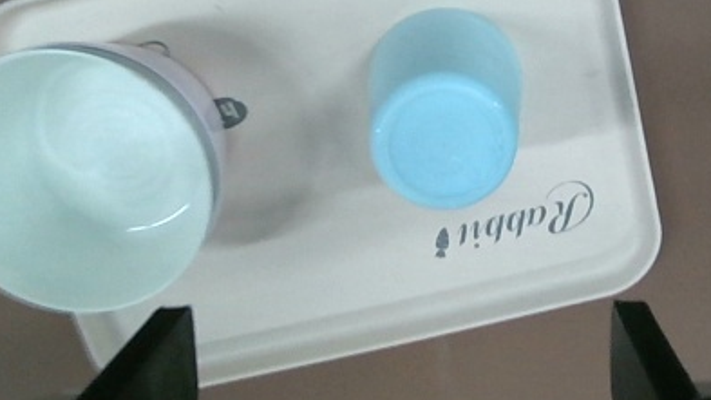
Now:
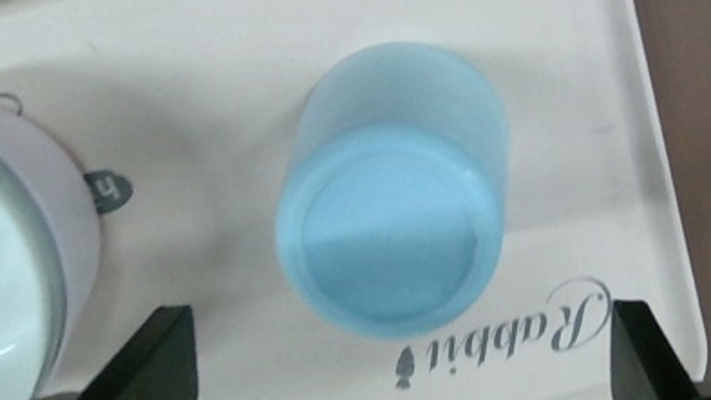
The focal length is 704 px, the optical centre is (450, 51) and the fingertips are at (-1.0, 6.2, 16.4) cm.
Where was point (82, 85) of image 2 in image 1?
[211, 36]
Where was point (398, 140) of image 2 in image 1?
[450, 82]
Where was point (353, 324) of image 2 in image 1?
[420, 203]
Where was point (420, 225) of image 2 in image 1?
[464, 139]
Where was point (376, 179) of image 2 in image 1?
[437, 108]
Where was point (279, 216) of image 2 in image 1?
[372, 132]
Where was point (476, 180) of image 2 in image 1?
[501, 109]
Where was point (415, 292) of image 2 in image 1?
[460, 185]
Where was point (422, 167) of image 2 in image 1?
[466, 100]
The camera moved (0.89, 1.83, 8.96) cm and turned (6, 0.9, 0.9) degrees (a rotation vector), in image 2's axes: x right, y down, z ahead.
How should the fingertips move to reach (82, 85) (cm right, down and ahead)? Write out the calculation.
Same point in image 1: (211, 36)
Lens distortion: small
With the camera's turn undone = (211, 36) rotated by (-6, -0.9, -0.9) degrees = (198, 114)
Parallax in x = 198 - 82 = 116 px
Pixels from centre = 198 - 450 = -252 px
Depth = (focal length · move right - pixels from centre · move ahead) / parallax = (704 · 0.89 - (-252) · 8.96) / 116 = (626.56 - (-2257.92)) / 116 = 2884.48 / 116 = 24.9 cm
Right of the camera ≈ -13.2 cm
Down from the camera ≈ 1.2 cm
From the fingertips = (right, down, depth) - fingertips = (-13.2, 1.2, 24.9) - (-1.0, 6.2, 16.4) = (-12.2, -5.0, 8.5) cm
Would the fingertips close on that exact spot? no
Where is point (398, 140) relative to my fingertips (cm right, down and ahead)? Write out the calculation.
Same point in image 1: (450, 82)
Lens distortion: small
With the camera's turn undone = (450, 82) rotated by (-6, -0.9, -0.9) degrees = (440, 157)
Parallax in x = 440 - 398 = 42 px
Pixels from centre = 440 - 450 = -10 px
Depth = (focal length · move right - pixels from centre · move ahead) / parallax = (704 · 0.89 - (-10) · 8.96) / 42 = (626.56 - (-89.6)) / 42 = 716.16 / 42 = 17.1 cm
Right of the camera = (x - centre x) · depth / focal length = (398 - 450) · 17.1 / 704 = -1.3 cm
Down from the camera = (y - centre y) · depth / focal length = (140 - 51) · 17.1 / 704 = 2.2 cm
From the fingertips = (right, down, depth) - fingertips = (-1.3, 2.2, 17.1) - (-1.0, 6.2, 16.4) = (-0.3, -4.0, 0.7) cm
Would the fingertips close on that exact spot? no
